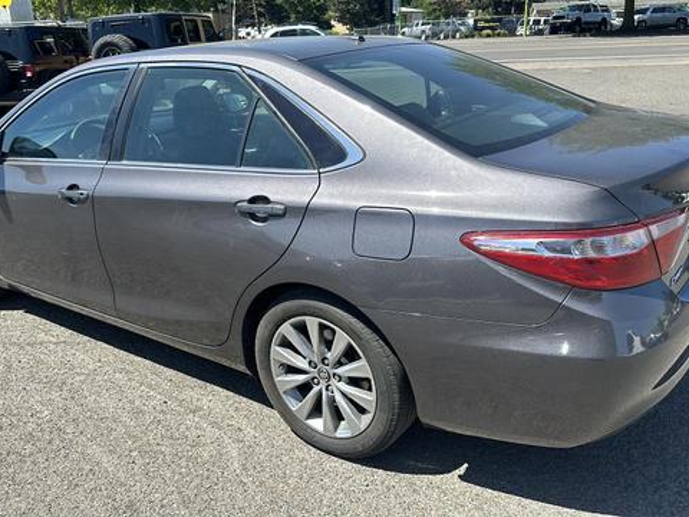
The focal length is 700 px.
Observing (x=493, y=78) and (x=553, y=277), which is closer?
(x=553, y=277)

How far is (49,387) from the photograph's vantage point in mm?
3567

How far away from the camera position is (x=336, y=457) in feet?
9.69

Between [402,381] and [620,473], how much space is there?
948 millimetres

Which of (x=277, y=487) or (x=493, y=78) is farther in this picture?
(x=493, y=78)

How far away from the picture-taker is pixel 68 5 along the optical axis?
36029 millimetres

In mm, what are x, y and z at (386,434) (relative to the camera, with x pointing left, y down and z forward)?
(-164, 686, 2738)

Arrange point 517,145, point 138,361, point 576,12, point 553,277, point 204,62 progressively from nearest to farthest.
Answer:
point 553,277 < point 517,145 < point 204,62 < point 138,361 < point 576,12

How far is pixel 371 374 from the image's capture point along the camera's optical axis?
8.81 feet

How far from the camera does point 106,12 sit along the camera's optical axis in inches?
1508

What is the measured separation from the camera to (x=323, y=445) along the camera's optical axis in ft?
9.69

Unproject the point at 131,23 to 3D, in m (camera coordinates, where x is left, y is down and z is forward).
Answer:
(4.69, -5.17, 15.22)

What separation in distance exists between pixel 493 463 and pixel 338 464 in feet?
2.09

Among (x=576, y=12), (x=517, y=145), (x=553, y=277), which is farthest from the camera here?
(x=576, y=12)

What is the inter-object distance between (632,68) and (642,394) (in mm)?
16862

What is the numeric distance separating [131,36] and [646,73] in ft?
37.7

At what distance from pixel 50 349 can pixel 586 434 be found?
9.76 feet

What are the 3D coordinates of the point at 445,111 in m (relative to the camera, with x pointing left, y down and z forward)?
(-0.42, -0.61, 2.92)

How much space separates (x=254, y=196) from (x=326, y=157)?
1.12 ft

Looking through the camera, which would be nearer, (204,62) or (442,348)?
(442,348)

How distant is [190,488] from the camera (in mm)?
2774

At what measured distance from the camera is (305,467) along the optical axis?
2892mm

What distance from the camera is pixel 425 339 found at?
2.48 meters
